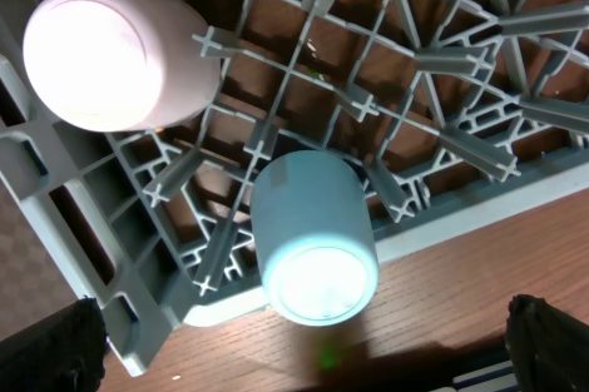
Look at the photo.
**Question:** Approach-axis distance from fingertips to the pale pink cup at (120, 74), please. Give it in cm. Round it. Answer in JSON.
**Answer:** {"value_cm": 9}

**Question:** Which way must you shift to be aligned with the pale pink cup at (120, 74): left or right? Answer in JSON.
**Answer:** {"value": "left"}

